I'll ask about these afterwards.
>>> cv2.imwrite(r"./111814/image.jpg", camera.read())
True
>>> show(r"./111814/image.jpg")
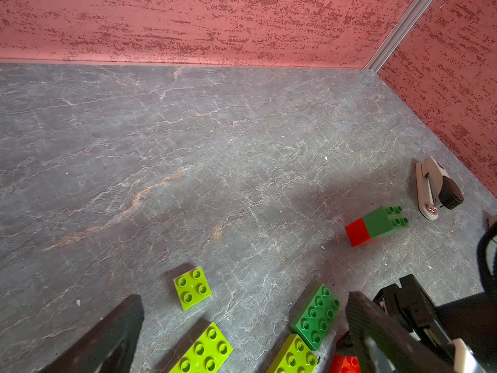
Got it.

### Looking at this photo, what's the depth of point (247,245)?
287 millimeters

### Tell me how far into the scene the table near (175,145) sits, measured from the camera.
334 millimeters

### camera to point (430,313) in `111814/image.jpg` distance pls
174 millimeters

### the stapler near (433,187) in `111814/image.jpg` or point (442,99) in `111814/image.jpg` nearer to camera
the stapler near (433,187) in `111814/image.jpg`

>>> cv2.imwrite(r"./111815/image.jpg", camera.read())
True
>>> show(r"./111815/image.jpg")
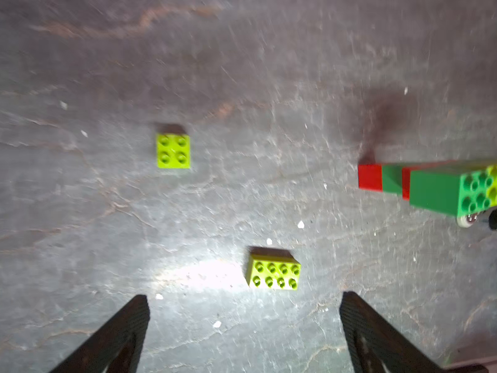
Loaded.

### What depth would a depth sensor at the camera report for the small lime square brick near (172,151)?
211 millimeters

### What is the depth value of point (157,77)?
219 millimeters

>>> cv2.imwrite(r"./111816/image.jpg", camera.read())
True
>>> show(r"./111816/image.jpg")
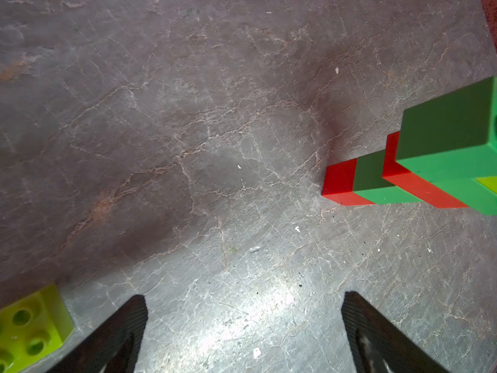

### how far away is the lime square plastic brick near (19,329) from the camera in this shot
107 millimeters

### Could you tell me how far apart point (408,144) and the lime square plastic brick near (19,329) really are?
231 millimeters

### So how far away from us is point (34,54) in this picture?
139 millimeters

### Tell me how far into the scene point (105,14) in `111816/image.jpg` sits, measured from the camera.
159 millimeters

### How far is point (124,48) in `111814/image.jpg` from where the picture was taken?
397 millimeters

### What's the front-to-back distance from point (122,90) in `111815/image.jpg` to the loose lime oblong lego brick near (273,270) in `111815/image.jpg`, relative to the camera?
42 millimeters

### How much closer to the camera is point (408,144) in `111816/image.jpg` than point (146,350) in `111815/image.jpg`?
121 millimeters

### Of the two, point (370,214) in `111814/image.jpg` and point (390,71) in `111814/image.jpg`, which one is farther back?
point (390,71) in `111814/image.jpg`

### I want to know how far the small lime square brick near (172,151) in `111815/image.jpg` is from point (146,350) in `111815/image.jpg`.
217 millimeters

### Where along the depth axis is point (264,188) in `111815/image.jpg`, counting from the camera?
263 millimeters

